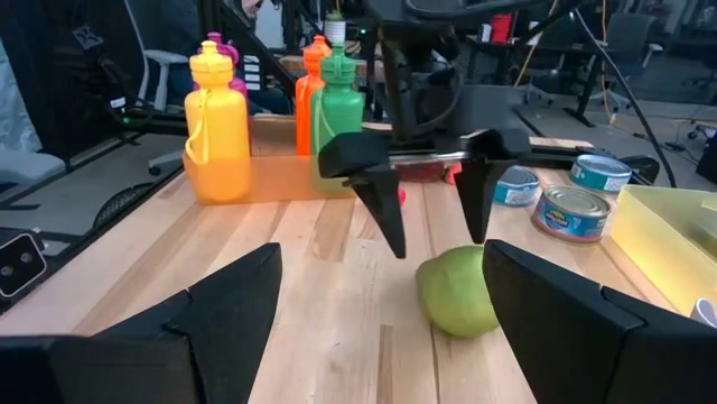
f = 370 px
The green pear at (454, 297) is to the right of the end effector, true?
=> Yes.
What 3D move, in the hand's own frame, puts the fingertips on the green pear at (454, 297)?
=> Right: 66 mm, down: 119 mm, forward: 146 mm.
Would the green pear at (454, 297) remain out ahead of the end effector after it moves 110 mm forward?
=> Yes.
